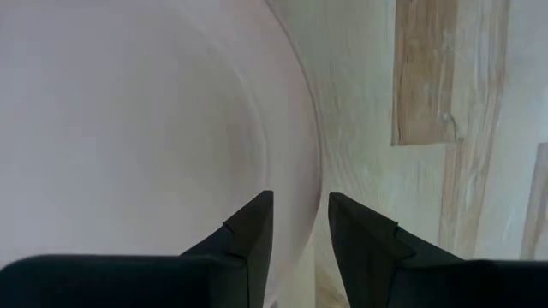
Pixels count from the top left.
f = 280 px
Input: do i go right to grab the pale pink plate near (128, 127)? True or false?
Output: false
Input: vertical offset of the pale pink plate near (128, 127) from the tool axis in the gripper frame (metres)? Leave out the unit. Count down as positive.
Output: -0.021
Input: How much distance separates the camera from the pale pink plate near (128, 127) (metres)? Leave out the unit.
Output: 0.139
